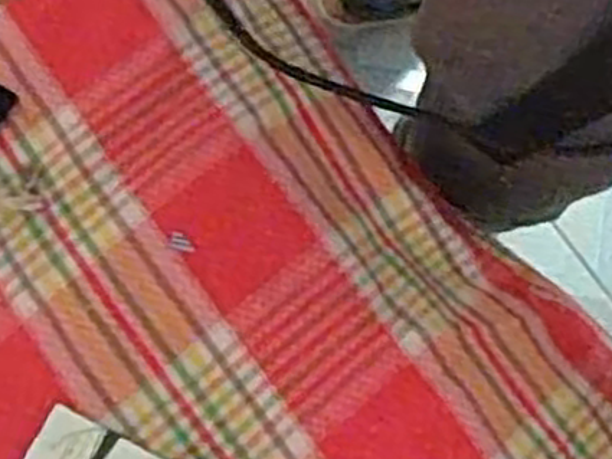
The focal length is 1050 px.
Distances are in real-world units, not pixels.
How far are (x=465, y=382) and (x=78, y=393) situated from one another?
0.202 metres

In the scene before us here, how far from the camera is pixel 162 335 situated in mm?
557

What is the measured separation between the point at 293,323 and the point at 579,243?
71.7cm

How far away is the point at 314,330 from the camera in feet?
1.827

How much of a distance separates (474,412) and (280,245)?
13.5 cm

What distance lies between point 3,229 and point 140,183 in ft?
0.254

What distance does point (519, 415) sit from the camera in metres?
0.566

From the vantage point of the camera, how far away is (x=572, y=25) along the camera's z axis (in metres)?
0.400

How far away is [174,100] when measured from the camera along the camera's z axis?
1.918 feet

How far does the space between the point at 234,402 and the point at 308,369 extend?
4.2 cm

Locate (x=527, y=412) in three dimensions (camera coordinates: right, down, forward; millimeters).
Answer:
(120, 98, 568)

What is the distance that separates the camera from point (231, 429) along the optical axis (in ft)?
1.818

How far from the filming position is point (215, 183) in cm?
57.2

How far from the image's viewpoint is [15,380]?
56.2 centimetres

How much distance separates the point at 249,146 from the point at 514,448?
21.5 centimetres

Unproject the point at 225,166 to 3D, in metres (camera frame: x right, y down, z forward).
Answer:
(-0.044, -0.035, 0.575)

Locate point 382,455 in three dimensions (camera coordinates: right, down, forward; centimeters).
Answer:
(4.0, 11.5, 54.6)

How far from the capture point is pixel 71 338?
1.842 feet
